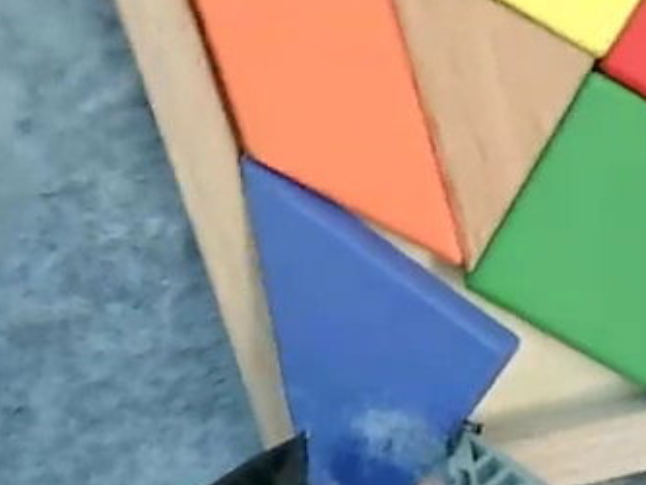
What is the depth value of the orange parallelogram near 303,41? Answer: Close to 4.9 inches.
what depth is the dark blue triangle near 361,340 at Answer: Close to 5.0 inches.
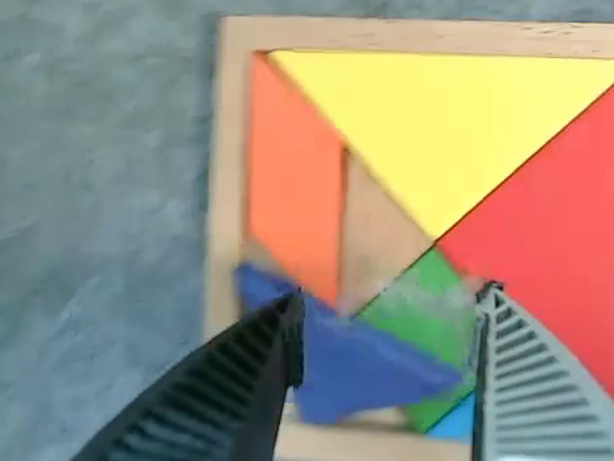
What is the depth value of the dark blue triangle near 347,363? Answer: Close to 6.5 inches.
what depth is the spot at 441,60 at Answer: Close to 6.3 inches.
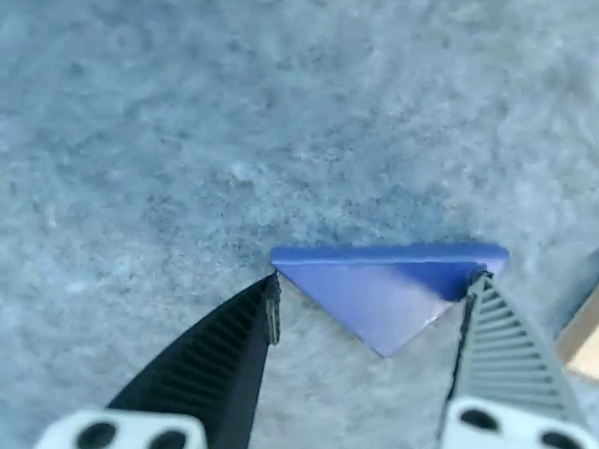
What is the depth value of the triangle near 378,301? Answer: Close to 4.8 inches.
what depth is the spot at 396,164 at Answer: Close to 4.5 inches.
